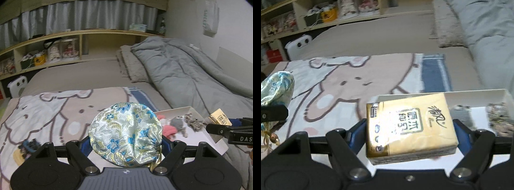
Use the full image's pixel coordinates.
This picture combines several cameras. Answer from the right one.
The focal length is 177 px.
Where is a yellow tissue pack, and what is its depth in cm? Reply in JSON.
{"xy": [409, 125], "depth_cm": 12.0}
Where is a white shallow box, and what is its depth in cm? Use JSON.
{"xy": [510, 99], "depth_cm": 35.6}
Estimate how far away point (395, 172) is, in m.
0.056
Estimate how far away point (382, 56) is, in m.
0.661
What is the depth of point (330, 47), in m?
0.841
